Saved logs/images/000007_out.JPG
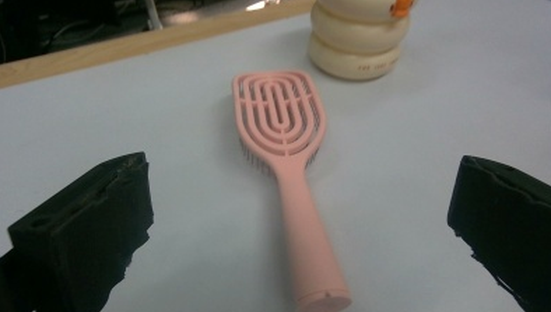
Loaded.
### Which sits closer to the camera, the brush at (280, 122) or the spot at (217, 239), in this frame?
spot at (217, 239)

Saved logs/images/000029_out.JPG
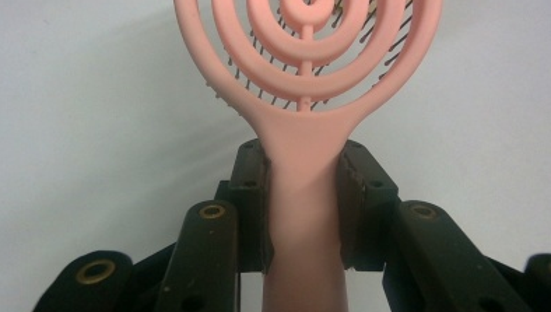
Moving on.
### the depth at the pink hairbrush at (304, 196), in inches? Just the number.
3.0

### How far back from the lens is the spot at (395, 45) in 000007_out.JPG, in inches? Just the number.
12.1

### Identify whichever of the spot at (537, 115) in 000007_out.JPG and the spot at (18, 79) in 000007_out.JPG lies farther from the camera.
spot at (18, 79) in 000007_out.JPG

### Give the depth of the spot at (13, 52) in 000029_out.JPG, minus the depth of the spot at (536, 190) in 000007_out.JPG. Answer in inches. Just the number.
5.2

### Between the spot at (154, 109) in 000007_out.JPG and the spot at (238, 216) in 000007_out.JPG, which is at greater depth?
spot at (154, 109) in 000007_out.JPG

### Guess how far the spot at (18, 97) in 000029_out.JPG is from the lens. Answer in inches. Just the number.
7.4

